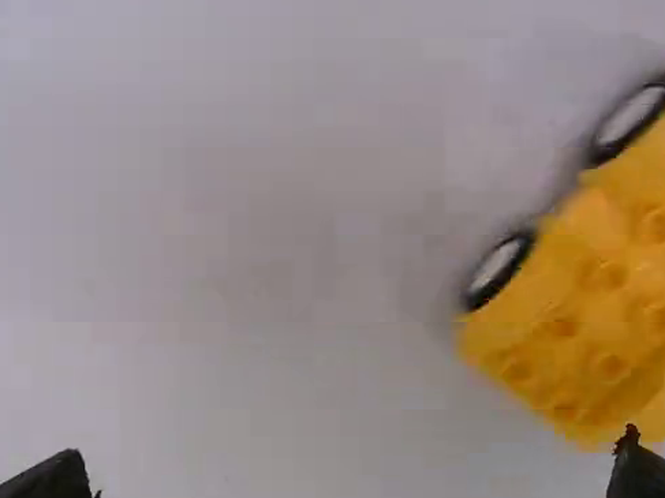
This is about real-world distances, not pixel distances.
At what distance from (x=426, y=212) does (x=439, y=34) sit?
0.158 ft

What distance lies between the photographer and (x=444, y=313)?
0.161 meters

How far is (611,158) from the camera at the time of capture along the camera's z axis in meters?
0.129

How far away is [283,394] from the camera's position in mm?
174

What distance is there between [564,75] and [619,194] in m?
0.038

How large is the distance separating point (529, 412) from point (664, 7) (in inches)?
4.67

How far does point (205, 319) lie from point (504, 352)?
0.093 m

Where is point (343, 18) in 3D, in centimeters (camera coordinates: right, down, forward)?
(0.3, -6.3, 15.0)

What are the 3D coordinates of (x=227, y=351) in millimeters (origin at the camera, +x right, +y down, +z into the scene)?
(-34, 34, 174)

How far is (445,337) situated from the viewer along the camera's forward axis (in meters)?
0.162

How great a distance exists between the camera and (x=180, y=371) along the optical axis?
17.8cm

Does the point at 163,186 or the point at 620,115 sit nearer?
the point at 620,115

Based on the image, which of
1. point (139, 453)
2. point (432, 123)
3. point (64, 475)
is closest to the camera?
point (64, 475)

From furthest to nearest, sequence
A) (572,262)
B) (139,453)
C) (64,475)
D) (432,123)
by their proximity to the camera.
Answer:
(139,453) > (432,123) > (572,262) > (64,475)

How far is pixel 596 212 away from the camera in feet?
0.420

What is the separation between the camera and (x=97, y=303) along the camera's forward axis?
177 mm

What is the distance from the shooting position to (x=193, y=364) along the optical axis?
177mm

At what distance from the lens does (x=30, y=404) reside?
189 millimetres

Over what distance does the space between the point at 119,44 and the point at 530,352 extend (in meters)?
0.145

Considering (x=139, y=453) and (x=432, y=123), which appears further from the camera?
(x=139, y=453)

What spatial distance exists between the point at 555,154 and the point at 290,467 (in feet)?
0.428

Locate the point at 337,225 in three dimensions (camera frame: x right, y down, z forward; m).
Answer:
(0.002, -0.007, 0.161)

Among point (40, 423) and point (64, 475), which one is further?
point (40, 423)
